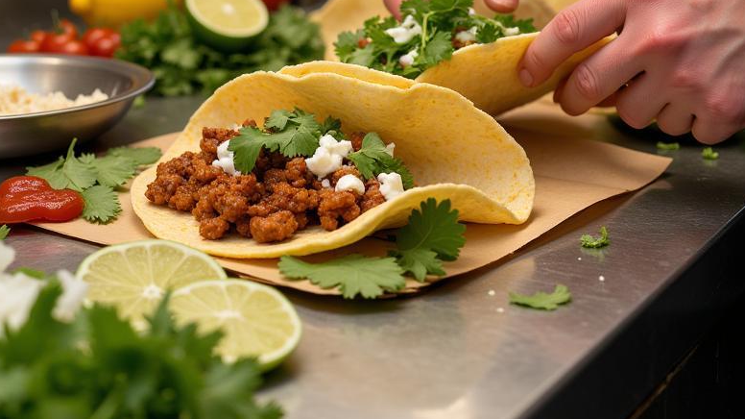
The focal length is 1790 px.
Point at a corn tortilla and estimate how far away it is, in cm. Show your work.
Pixel: (385, 110)
Edge pixels: (134, 181), (523, 151)
Apparent size = sqrt((523 - 134)**2 + (181 - 151)**2) = 390 px
True size ~ 15.1 cm
Depth = focal length * true size / apparent size = 1790 * 15.1 / 390 = 69.3 cm
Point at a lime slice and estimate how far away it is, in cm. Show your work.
Pixel: (143, 274)
Edge pixels: (80, 280), (218, 264)
Apparent size = sqrt((218 - 80)**2 + (280 - 264)**2) = 139 px
True size ~ 4.6 cm
Depth = focal length * true size / apparent size = 1790 * 4.6 / 139 = 59.2 cm
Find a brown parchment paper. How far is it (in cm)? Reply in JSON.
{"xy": [554, 203], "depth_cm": 70.6}
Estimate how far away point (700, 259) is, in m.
0.667
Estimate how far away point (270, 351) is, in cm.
56.5
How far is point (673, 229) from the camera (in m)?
0.691
